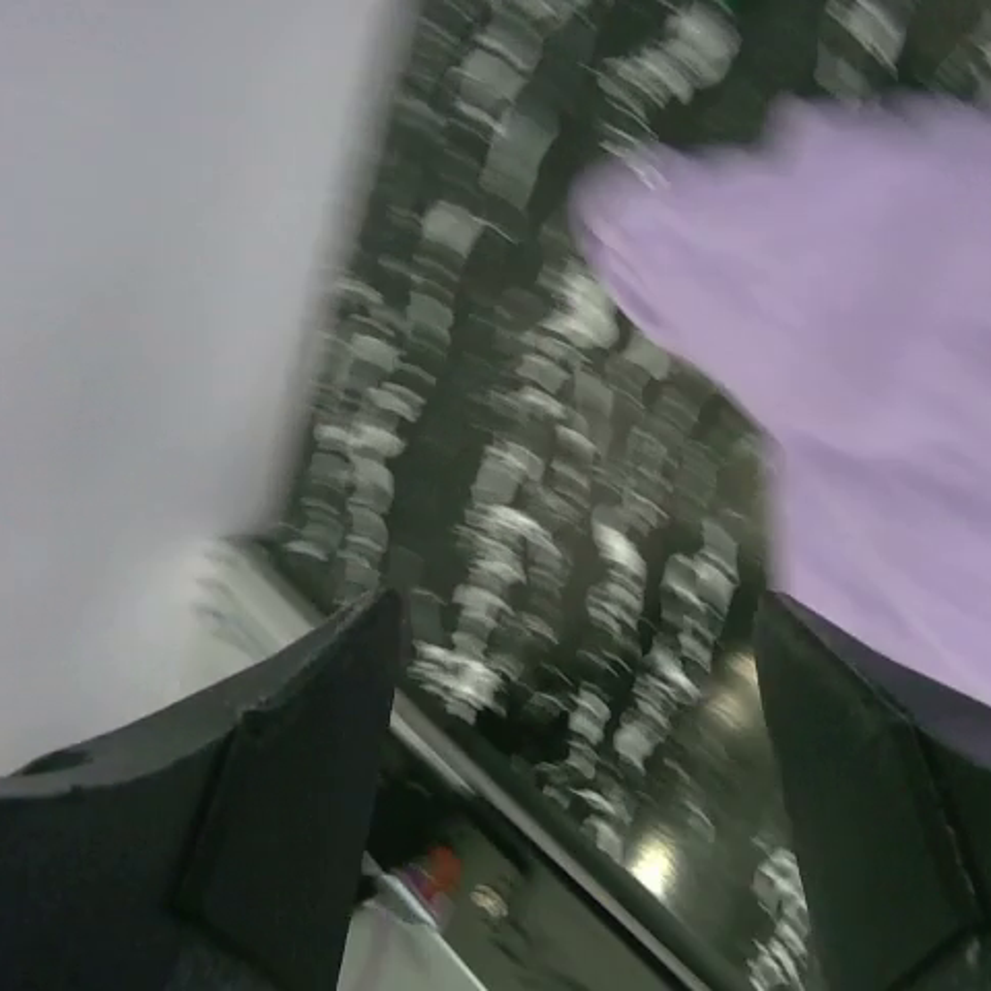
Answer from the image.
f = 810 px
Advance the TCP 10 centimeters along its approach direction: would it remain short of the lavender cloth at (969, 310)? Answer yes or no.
Yes
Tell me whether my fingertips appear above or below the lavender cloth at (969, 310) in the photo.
The fingertips appear below the lavender cloth at (969, 310) in the photo.
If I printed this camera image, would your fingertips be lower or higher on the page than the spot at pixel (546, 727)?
The fingertips are higher in the camera image.
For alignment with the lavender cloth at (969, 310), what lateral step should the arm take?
16.6 centimeters to the right or so.
